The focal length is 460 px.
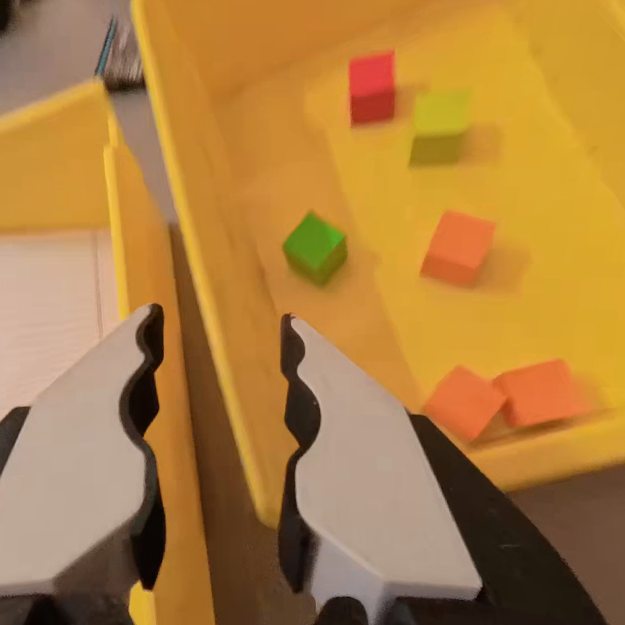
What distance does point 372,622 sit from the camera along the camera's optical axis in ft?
0.21

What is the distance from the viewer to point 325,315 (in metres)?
0.27

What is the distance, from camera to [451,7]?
1.076ft

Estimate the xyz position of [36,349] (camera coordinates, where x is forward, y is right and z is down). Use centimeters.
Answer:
(24.9, -16.6, 2.2)

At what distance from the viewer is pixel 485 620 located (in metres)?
0.06

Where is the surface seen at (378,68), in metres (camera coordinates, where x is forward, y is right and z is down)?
(0.288, 0.031, -0.134)

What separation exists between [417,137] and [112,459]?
0.802 feet

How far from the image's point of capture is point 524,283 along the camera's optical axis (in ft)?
0.88

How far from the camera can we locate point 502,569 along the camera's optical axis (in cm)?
6.8

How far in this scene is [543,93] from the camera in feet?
0.99

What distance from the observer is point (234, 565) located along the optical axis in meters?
0.23

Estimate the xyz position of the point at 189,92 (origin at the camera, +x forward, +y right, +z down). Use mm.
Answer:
(263, -72, -120)

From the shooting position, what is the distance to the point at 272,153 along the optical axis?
31.1cm
